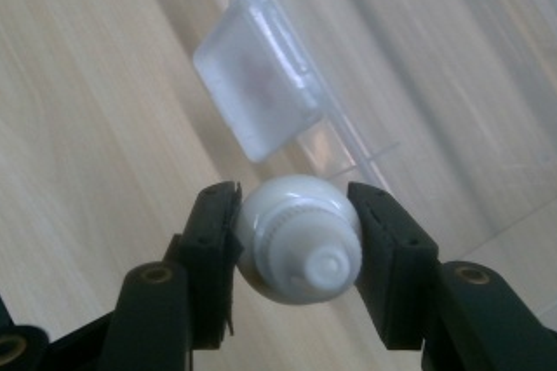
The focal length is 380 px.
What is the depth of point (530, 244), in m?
0.261
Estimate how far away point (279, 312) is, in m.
0.246
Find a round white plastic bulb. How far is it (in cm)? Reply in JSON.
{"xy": [298, 227], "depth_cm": 7.9}
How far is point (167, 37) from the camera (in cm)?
25.6
